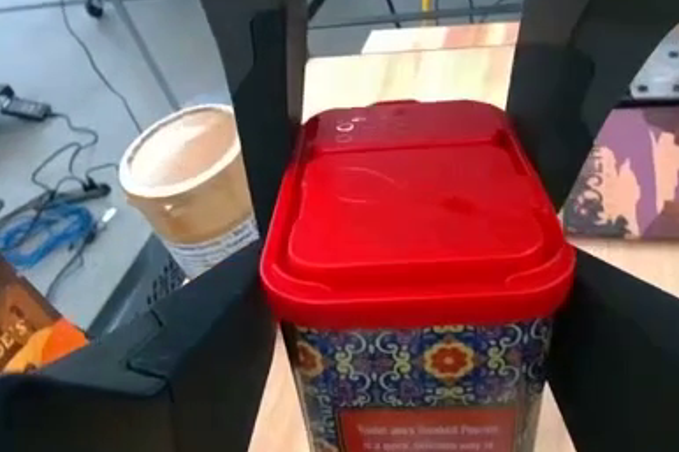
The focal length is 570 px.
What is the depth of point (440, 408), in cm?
8.9
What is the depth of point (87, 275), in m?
1.669
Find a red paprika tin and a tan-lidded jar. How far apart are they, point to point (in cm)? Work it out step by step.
Red paprika tin: at (419, 254), depth: about 8.1 cm
Tan-lidded jar: at (182, 173), depth: about 23.2 cm
Difference across the image: about 8.0 cm
Depth difference = 23.2 - 8.1 = 15.1 cm
Straight-line distance = sqrt(difference across the image^2 + depth difference^2) = sqrt(8.0^2 + 15.1^2) = 17.1 cm
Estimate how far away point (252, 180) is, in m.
0.113
